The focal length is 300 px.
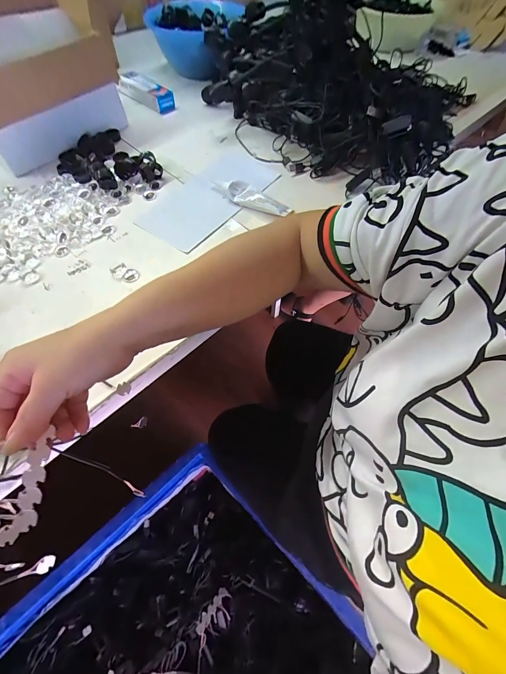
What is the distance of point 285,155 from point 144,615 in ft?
2.837

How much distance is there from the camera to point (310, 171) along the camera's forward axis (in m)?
0.509

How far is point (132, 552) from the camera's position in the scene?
0.591m

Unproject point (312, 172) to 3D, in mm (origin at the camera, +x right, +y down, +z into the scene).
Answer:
(101, -278, 504)

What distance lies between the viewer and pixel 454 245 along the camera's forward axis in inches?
8.06

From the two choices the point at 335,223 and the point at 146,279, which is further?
the point at 146,279

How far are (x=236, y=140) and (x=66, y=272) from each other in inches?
15.55

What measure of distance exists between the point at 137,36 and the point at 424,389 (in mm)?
975

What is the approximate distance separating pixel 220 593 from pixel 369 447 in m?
0.527

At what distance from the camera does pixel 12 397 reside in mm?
226

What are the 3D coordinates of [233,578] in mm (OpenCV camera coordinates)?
(-37, 465, 571)

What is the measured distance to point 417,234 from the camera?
0.729 feet

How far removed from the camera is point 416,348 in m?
0.226

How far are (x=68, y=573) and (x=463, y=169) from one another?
748 mm

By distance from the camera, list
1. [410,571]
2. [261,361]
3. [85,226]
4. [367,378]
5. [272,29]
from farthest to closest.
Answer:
1. [261,361]
2. [272,29]
3. [85,226]
4. [367,378]
5. [410,571]

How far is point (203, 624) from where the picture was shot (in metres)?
0.526

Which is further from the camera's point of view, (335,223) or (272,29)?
(272,29)

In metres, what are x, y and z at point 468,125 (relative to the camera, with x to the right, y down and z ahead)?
(0.431, -0.424, 0.595)

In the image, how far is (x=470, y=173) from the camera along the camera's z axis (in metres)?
0.198

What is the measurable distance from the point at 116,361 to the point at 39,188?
0.427m

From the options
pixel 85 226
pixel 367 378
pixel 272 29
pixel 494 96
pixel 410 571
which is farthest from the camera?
pixel 494 96

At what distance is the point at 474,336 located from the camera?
0.194 m

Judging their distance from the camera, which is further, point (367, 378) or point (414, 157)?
point (414, 157)
